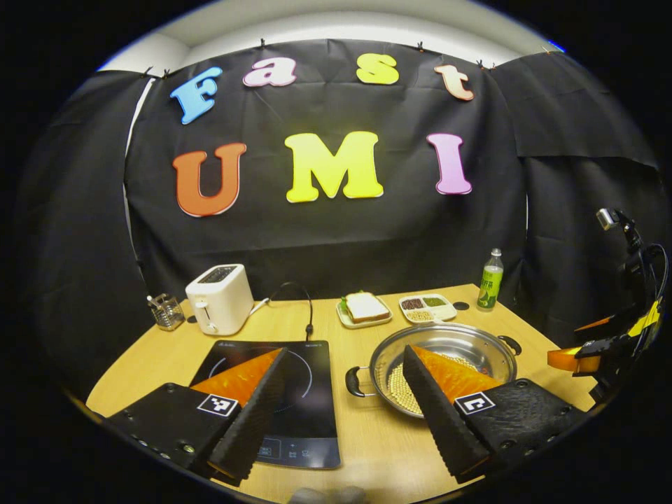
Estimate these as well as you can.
**dist the pot seen at (445, 348) to the induction cooktop seen at (297, 392)?**
~30.6 centimetres

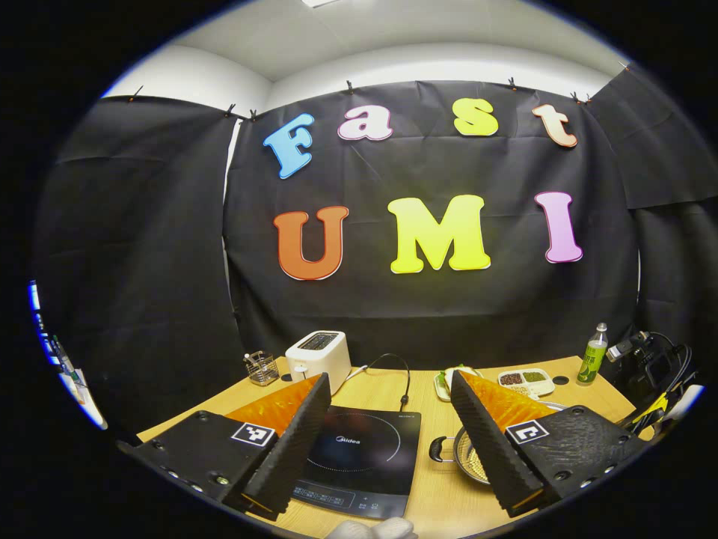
**dist the point at (424, 366) to the point at (541, 262)?**
~60.0 centimetres

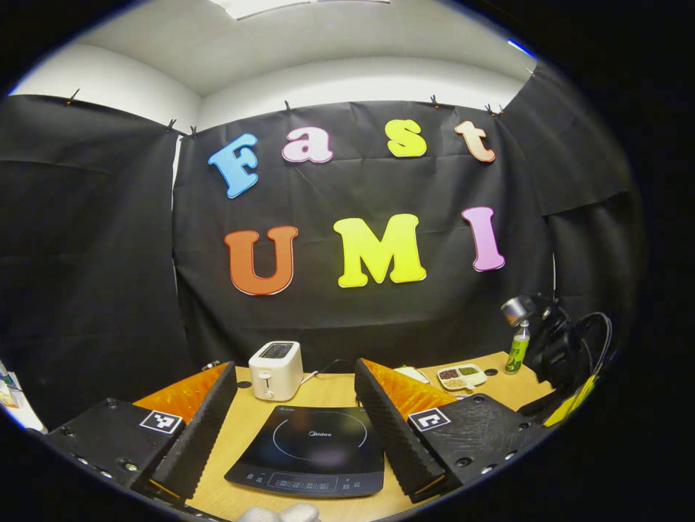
**dist the point at (239, 361) to the point at (102, 213)?**
~88.9 centimetres

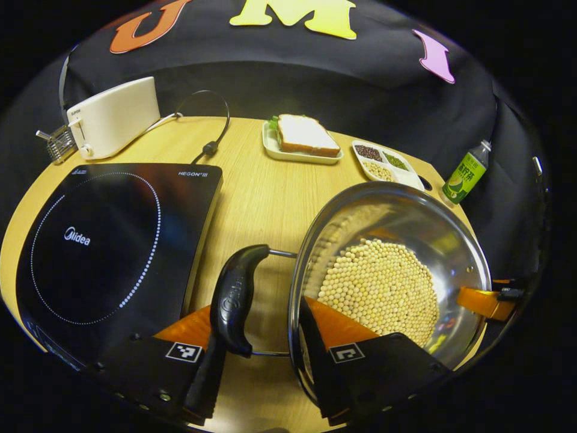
**dist the wooden table seen at (256, 198) to the point at (175, 279)?**
~15.2 centimetres

